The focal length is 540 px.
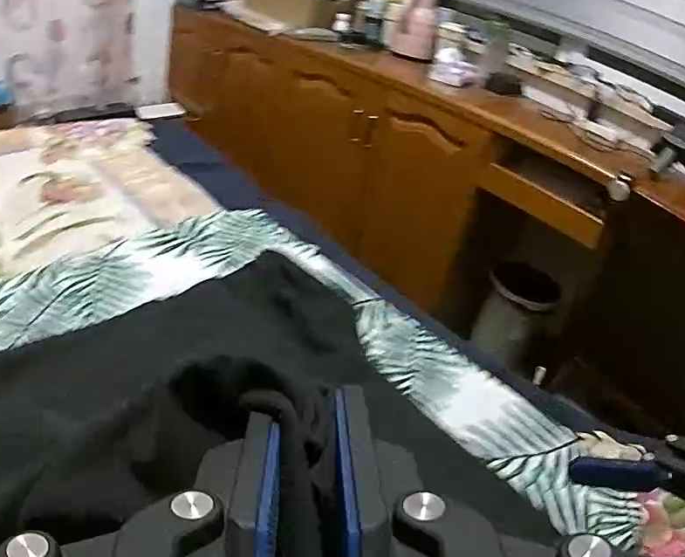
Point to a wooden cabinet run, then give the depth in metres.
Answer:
(391, 136), 1.467 metres

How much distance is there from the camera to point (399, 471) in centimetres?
9.3

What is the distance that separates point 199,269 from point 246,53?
1.52 m

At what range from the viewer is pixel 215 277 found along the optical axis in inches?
18.12

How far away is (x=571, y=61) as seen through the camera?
1.48 m

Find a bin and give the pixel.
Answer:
[521, 298]

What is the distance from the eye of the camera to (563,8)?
4.755 feet

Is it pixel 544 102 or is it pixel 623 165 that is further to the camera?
pixel 544 102

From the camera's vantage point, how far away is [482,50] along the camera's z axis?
1.54 metres

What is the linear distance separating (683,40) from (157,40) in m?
1.94

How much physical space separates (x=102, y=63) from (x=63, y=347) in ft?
6.23

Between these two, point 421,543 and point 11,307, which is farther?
point 11,307

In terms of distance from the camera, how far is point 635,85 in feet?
4.58

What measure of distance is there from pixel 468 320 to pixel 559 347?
1.820 ft

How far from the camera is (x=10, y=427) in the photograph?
0.822ft

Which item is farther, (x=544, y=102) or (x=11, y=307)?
(x=544, y=102)

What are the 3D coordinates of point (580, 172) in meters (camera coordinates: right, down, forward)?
(0.571, -0.249, 1.179)

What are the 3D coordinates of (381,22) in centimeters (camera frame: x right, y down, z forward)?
(14.3, -87.9, 170.2)

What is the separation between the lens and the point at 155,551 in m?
0.07
